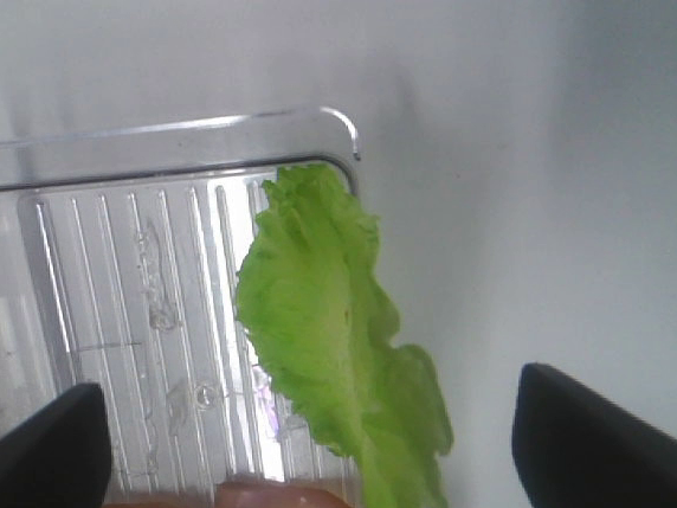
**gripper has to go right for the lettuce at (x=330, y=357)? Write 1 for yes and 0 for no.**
1

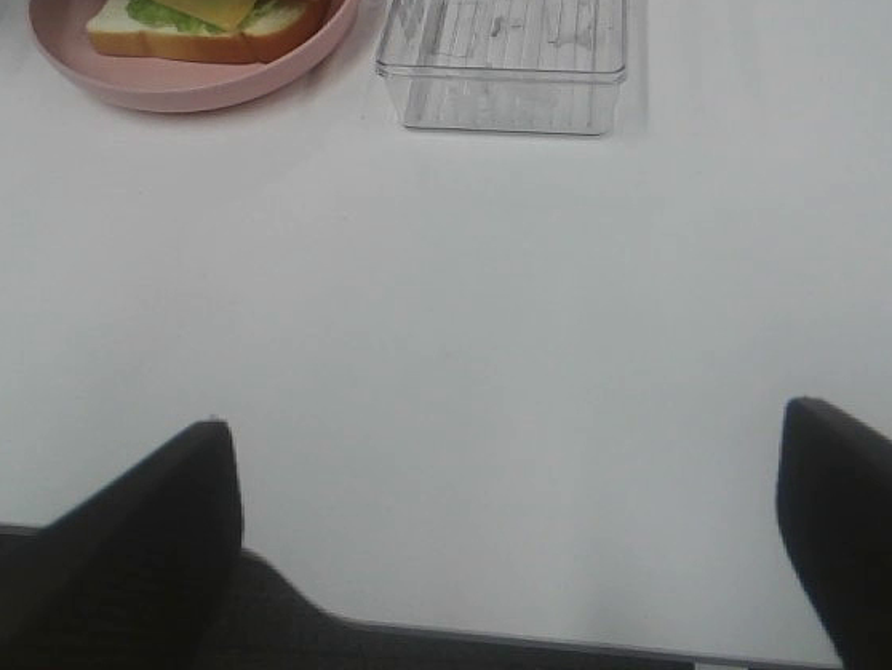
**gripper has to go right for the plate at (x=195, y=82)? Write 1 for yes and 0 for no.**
0

